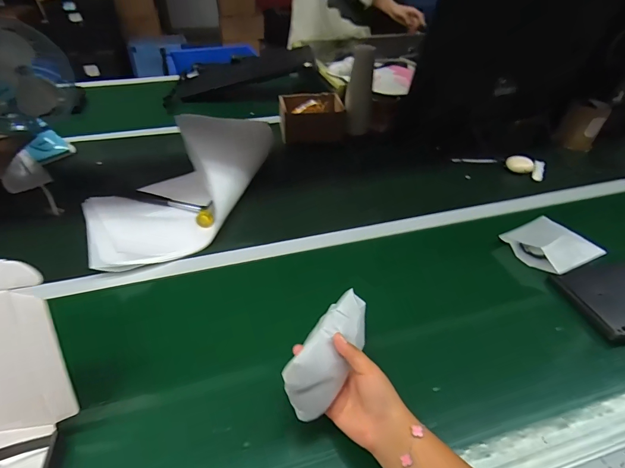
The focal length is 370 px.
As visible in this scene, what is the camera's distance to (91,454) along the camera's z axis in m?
0.416

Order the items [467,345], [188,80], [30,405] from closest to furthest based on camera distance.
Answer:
[30,405] < [467,345] < [188,80]

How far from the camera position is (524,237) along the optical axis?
0.673 meters

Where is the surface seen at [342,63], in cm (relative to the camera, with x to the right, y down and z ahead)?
(8.2, -48.2, 104.5)

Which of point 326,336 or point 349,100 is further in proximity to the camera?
point 349,100

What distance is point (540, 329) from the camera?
0.601 meters

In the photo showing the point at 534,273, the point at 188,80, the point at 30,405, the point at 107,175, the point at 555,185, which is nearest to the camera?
the point at 30,405

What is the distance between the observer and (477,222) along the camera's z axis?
71.5 centimetres

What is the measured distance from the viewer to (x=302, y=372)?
37.4 cm

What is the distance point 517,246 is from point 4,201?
3.037 feet

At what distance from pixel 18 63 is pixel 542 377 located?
1076 millimetres

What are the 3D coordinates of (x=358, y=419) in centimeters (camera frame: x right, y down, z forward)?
(4.7, 19.4, 38.8)

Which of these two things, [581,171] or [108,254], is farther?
[581,171]

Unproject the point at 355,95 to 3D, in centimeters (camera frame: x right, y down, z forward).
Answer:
(10.4, -34.3, 91.9)

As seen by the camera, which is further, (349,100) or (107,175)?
(349,100)

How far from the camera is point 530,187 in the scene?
88.2cm

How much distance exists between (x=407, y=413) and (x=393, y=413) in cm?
1.8

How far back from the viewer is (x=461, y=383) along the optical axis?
716mm

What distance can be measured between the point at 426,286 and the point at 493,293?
128 millimetres

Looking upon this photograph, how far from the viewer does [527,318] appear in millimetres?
623

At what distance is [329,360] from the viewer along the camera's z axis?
1.307 ft

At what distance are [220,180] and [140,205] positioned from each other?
0.166 metres

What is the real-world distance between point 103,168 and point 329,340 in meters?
0.686
